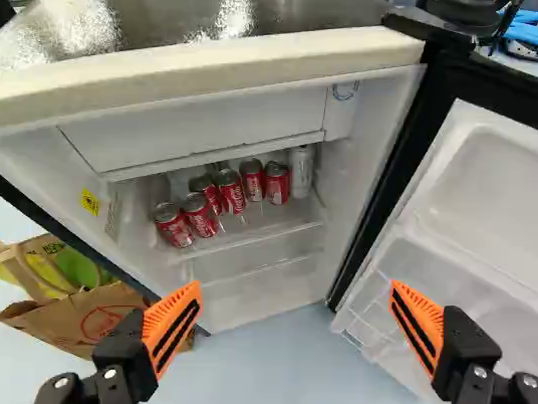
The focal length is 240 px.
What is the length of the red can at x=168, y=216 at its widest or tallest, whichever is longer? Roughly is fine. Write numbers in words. one hundred four millimetres
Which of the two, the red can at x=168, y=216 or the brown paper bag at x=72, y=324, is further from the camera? the brown paper bag
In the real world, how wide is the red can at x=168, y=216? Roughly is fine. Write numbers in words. fifty-five millimetres
